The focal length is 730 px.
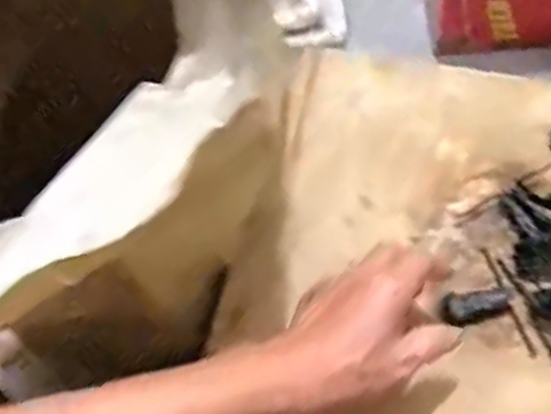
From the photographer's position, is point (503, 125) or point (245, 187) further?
point (503, 125)

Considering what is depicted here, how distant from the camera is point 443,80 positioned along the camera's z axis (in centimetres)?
61.7

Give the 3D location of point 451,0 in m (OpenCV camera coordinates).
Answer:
(0.232, -0.272, 0.934)

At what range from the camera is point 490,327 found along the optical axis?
501 mm

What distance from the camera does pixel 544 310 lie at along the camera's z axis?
502 mm

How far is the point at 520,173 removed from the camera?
0.560m

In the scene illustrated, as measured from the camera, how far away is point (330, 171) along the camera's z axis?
1.886 ft

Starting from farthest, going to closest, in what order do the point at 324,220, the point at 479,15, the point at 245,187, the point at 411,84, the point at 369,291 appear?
the point at 479,15 → the point at 411,84 → the point at 324,220 → the point at 245,187 → the point at 369,291

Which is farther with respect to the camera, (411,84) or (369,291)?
(411,84)

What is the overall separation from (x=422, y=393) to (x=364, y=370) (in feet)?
0.334

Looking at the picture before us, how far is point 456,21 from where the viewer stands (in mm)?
971

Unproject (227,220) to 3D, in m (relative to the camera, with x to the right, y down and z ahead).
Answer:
(-0.034, 0.009, 0.512)

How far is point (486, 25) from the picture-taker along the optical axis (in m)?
0.973

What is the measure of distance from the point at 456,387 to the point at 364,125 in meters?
0.220

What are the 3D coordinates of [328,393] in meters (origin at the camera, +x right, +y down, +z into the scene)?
(0.029, 0.101, 0.400)

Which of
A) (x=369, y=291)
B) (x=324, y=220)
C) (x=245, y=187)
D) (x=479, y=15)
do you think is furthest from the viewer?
(x=479, y=15)

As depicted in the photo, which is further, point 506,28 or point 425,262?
point 506,28

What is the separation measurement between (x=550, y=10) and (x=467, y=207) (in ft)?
1.748

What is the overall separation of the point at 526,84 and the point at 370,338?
0.304 m

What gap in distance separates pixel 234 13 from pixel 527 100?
38.0 cm

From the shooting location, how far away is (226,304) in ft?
1.782

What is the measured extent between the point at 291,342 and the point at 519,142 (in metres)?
0.281

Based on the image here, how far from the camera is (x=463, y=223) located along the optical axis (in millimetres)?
547
